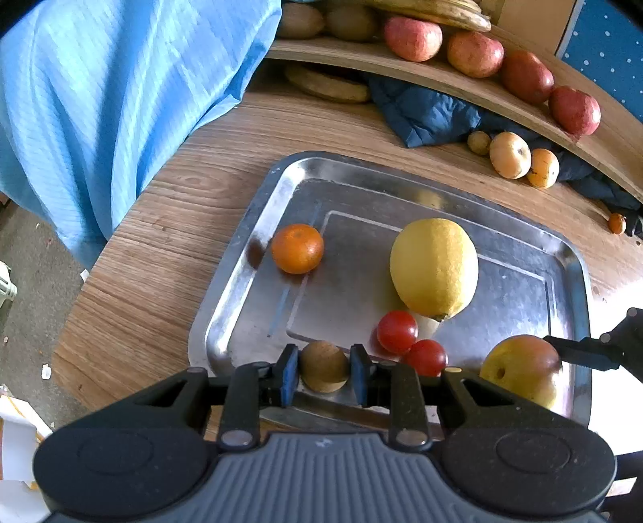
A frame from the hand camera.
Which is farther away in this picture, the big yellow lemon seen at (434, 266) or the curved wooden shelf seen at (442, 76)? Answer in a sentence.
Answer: Of the big yellow lemon seen at (434, 266) and the curved wooden shelf seen at (442, 76), the more distant from the viewpoint is the curved wooden shelf.
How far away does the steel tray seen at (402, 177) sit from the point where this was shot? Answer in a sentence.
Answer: From where the picture was taken, the steel tray seen at (402, 177) is about 22.5 cm away.
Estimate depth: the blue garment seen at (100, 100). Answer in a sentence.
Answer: Along the camera's viewing axis, the blue garment seen at (100, 100) is 16.2 cm out.
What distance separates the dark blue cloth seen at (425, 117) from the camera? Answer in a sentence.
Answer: The estimated depth of the dark blue cloth seen at (425, 117) from the camera is 25.8 cm.
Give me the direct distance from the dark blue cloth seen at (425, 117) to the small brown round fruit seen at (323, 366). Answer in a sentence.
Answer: Going straight from the dark blue cloth seen at (425, 117) to the small brown round fruit seen at (323, 366) covers 25.8 cm.
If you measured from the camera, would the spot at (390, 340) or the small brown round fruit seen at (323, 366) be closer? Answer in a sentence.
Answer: Of the two, the spot at (390, 340) and the small brown round fruit seen at (323, 366), the one nearest the camera is the small brown round fruit seen at (323, 366).
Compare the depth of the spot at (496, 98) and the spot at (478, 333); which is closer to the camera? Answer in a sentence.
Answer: In this photo, of the spot at (496, 98) and the spot at (478, 333), the one closer to the camera is the spot at (478, 333).
